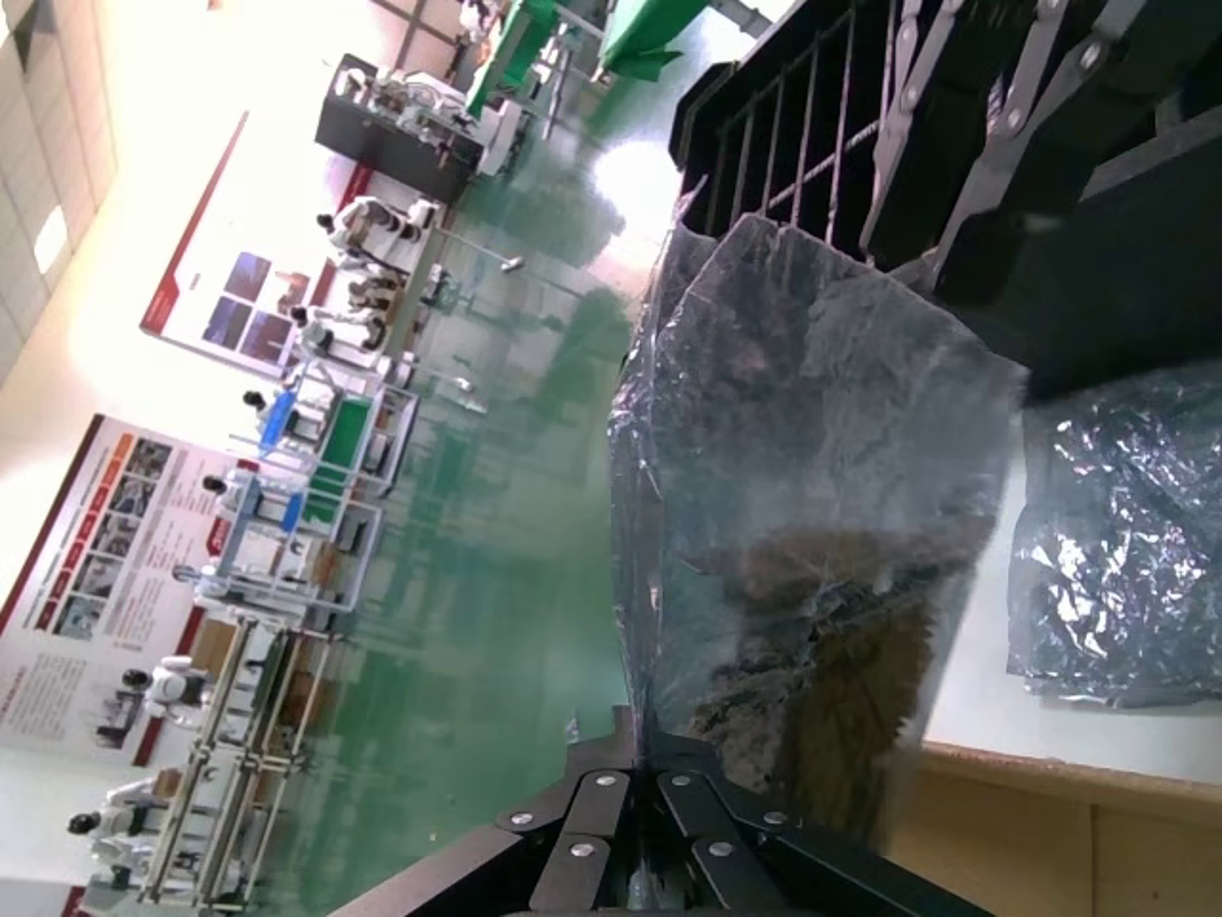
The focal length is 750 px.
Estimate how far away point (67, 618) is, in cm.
616.9
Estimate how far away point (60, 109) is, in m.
5.555
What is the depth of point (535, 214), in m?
5.329
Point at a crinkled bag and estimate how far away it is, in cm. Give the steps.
Position in the image: (1127, 537)
Edge pixels: (1114, 383), (1114, 707)
Apparent size = 707 − 383 = 324 px
Real size ≈ 16.5 cm
Depth = focal length × real size / apparent size = 750 × 16.5 / 324 = 38.2 cm
